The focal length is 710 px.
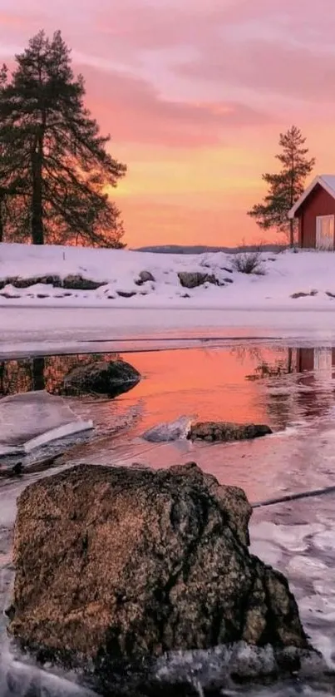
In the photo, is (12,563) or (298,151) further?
(298,151)

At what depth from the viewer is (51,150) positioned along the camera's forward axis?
35.2 m

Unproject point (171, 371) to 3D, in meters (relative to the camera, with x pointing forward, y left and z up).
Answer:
(10.34, -0.06, -0.33)

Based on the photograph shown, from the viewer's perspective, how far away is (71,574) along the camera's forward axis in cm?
272

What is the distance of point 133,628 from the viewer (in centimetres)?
250

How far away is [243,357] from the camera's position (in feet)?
40.7

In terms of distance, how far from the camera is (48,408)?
730 cm

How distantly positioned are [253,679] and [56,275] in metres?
25.9

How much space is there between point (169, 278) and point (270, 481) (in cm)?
2505

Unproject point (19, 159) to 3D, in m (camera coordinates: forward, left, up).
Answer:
(34.34, 7.18, 9.17)

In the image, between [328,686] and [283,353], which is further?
[283,353]

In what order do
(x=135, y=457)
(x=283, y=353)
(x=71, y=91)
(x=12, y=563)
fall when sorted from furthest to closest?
(x=71, y=91), (x=283, y=353), (x=135, y=457), (x=12, y=563)

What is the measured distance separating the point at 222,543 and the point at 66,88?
34834 millimetres

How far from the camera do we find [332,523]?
3865 millimetres

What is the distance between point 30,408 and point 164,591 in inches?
194

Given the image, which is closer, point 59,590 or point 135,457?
point 59,590

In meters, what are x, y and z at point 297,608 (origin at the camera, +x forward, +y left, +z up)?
(2.69, -0.49, -0.99)

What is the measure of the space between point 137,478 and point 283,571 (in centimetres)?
90

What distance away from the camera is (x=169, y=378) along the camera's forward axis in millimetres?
9719

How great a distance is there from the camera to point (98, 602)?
258cm

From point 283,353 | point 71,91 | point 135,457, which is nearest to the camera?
point 135,457

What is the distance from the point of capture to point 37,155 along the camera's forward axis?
34.5 meters

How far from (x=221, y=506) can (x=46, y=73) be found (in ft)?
117
